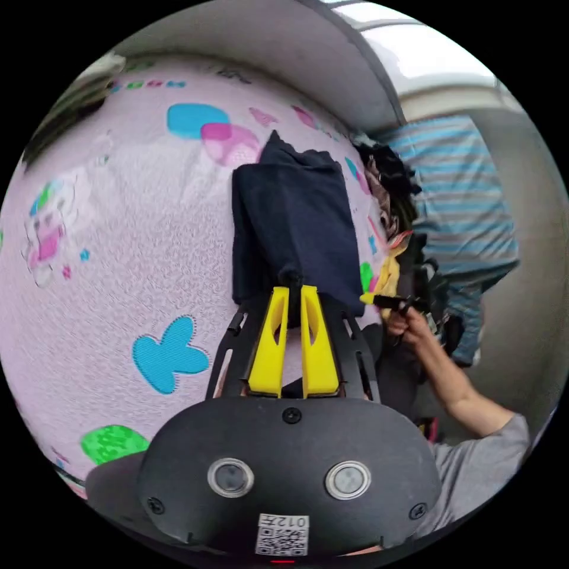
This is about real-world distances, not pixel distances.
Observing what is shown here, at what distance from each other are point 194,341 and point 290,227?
231 millimetres

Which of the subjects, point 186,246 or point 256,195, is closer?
point 186,246

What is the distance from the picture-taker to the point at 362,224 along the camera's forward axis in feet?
2.029

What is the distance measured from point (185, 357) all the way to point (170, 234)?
0.553 ft

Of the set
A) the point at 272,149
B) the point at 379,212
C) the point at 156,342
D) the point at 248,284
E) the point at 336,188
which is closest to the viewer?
the point at 156,342

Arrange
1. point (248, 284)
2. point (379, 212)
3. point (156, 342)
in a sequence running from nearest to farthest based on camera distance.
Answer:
point (156, 342) → point (248, 284) → point (379, 212)

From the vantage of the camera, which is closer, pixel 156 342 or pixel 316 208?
pixel 156 342

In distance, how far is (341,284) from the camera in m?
0.348

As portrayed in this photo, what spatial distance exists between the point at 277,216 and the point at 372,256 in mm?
535

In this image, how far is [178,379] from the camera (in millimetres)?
176

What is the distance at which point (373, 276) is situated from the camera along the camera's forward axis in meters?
0.615

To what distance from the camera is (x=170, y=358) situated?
175mm

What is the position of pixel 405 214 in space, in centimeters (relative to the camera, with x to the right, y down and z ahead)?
(72.4, -45.4, 80.3)

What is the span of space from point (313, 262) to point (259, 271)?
10.5 cm

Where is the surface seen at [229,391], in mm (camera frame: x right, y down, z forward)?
(-24, 42, 59)

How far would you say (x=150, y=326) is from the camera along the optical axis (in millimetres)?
164

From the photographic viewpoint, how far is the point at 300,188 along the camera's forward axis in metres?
0.310

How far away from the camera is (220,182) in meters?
0.243

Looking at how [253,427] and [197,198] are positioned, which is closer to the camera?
[253,427]

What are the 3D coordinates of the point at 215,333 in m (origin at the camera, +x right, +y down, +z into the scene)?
(-0.101, 0.063, 0.221)

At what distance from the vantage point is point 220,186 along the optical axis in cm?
24.2

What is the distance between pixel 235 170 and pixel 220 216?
0.104m

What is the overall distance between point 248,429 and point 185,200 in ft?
0.917
